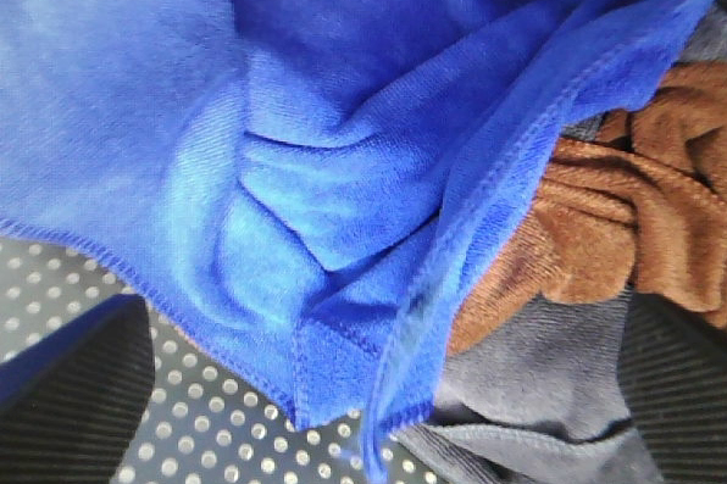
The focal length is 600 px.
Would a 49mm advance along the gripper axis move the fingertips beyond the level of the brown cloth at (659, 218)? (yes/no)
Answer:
No.
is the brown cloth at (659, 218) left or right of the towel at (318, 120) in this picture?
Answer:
right
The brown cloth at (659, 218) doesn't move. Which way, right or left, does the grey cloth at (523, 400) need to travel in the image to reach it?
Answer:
right
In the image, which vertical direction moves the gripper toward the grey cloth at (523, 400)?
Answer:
down
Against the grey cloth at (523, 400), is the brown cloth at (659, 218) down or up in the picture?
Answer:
up
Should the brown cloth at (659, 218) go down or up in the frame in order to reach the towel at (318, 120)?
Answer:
up
